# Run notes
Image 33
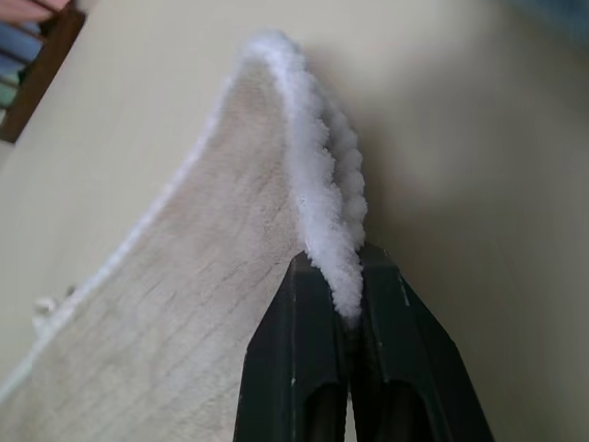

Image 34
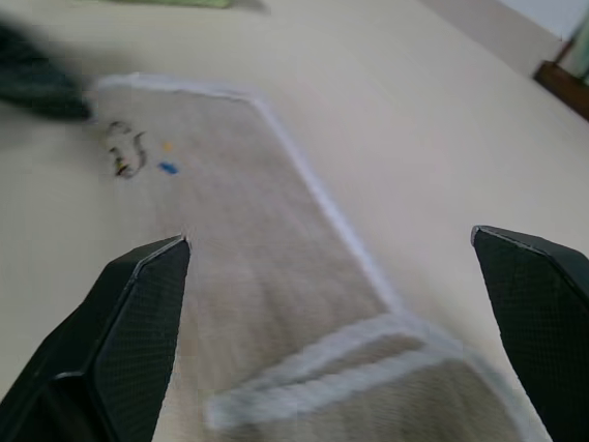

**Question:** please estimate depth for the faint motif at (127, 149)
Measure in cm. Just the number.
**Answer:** 23.5

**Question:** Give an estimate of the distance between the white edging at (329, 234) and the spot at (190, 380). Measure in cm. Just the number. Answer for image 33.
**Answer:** 7.5

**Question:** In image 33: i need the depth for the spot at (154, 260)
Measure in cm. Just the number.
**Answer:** 15.5

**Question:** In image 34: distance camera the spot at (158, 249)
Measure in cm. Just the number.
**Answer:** 8.6

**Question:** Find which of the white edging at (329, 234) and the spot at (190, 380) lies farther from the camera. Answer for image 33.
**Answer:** spot at (190, 380)

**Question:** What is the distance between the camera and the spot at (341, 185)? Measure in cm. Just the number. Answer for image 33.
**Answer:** 9.8

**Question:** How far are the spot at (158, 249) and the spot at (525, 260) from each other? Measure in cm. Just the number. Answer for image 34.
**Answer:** 7.5

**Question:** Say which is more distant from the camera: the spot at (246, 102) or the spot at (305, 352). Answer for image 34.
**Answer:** spot at (246, 102)

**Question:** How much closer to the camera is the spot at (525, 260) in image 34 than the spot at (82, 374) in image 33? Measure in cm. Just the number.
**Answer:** 9.5

